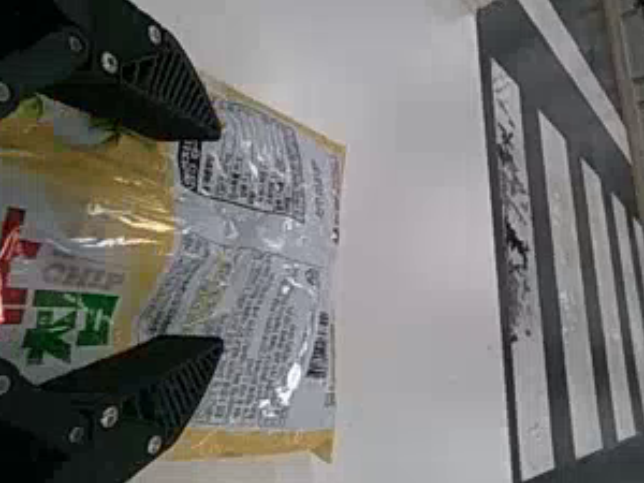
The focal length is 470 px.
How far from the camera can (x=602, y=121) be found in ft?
15.08

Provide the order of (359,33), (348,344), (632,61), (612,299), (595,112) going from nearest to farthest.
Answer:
(348,344), (359,33), (612,299), (595,112), (632,61)

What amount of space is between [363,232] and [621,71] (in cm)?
704.7

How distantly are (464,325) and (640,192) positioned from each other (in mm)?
6260

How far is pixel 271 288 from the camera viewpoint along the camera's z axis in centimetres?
25.1

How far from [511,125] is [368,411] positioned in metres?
2.72

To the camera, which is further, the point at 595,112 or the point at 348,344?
the point at 595,112

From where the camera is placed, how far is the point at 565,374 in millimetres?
2597

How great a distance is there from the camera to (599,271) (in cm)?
349.4

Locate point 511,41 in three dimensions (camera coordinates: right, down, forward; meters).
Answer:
(1.256, -1.325, 2.932)

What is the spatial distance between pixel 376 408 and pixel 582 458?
9.620ft

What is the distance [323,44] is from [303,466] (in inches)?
11.69

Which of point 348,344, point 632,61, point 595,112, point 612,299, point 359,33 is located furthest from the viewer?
point 632,61

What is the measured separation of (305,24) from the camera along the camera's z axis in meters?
0.35

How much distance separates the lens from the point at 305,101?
33.5 cm

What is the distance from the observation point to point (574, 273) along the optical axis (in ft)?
9.96

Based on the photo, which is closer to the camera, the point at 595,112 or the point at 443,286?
the point at 443,286

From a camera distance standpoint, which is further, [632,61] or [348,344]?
[632,61]

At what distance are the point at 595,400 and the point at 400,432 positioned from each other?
10.610 feet

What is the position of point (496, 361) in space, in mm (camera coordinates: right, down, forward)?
(179, 123, 459)

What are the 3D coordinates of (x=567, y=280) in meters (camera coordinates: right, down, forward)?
(1.626, 0.257, 2.912)

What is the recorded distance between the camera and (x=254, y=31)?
1.027 ft

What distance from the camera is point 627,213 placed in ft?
15.66
